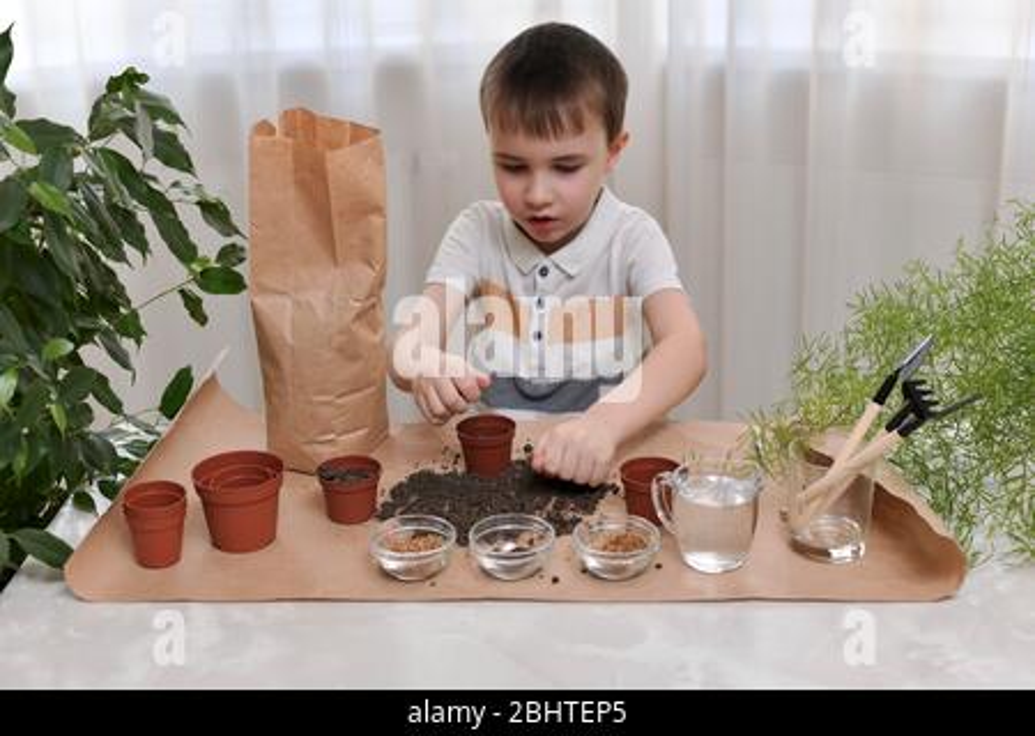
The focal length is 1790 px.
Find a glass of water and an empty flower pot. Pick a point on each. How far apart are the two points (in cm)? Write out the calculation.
Glass of water: at (711, 511), depth ~ 138.8 cm
Empty flower pot: at (240, 497), depth ~ 142.8 cm
Difference in the image plane ~ 37.1 cm
Depth difference = 142.8 - 138.8 = 4.0 cm
Straight-line distance = sqrt(difference in the image plane**2 + depth difference**2) = sqrt(37.1**2 + 4.0**2) = 37.3 cm
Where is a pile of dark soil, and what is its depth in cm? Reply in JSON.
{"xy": [493, 497], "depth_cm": 151.2}
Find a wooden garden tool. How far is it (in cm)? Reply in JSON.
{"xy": [877, 447], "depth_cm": 135.4}
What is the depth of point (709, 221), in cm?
235.1
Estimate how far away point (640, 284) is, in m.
1.88
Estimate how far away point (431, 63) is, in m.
2.29
